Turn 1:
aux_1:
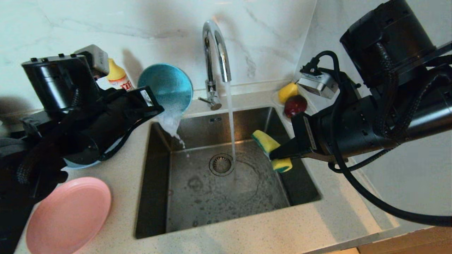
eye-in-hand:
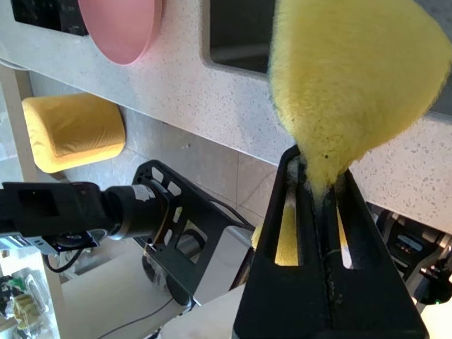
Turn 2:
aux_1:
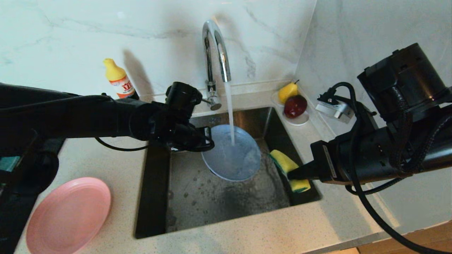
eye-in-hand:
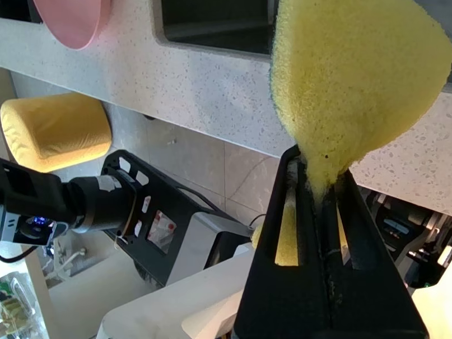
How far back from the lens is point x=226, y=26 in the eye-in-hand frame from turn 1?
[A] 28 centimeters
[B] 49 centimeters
B
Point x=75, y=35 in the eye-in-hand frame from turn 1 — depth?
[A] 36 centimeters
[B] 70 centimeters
B
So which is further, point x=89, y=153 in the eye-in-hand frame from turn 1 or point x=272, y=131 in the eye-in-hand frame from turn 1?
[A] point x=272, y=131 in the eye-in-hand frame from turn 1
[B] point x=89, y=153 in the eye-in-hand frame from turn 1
B
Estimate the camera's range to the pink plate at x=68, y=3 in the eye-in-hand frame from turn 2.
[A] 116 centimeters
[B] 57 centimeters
B
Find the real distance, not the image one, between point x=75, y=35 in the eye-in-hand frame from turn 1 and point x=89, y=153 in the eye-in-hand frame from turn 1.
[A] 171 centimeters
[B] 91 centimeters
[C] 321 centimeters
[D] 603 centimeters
A
